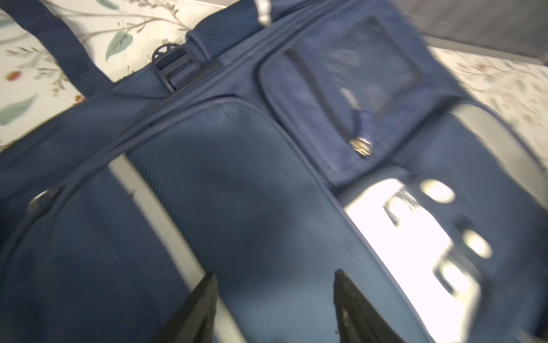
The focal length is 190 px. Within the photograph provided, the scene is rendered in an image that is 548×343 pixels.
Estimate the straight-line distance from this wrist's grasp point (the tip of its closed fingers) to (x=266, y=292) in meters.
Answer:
0.028

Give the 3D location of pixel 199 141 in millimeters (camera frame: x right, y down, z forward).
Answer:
(-49, -18, 125)

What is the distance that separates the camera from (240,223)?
0.405 feet

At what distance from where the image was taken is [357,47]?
0.176m

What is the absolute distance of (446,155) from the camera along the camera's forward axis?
168mm

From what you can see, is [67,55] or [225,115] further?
[67,55]

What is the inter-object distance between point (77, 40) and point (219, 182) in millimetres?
180

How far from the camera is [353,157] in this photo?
15.8 cm

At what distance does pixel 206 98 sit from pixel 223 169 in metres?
0.048

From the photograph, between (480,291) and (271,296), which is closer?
(271,296)

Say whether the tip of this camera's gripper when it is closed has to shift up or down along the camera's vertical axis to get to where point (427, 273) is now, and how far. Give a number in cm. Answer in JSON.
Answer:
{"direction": "down", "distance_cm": 2.2}

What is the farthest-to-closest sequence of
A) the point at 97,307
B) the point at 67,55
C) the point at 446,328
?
the point at 67,55
the point at 446,328
the point at 97,307

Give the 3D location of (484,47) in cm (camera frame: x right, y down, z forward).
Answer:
(41.6, -22.9, 37.9)

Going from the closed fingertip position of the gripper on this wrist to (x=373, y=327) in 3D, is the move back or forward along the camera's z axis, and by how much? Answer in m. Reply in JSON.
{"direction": "back", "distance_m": 0.034}

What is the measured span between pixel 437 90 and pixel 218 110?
0.208 metres

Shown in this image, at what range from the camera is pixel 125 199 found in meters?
0.111

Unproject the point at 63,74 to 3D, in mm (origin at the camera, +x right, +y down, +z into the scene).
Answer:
(-176, -75, 160)

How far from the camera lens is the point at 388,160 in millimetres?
165

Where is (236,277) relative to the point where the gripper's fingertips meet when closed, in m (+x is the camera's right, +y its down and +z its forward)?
(-0.022, 0.008, 0.020)

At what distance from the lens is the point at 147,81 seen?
0.143 metres

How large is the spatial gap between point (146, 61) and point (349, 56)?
18.8cm

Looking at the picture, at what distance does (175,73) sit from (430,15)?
0.398 metres

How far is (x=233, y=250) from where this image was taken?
118 mm

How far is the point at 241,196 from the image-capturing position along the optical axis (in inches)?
5.02

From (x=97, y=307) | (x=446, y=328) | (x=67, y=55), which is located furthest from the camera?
(x=67, y=55)

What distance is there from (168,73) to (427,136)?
8.62 inches

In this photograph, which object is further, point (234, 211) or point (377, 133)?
point (377, 133)
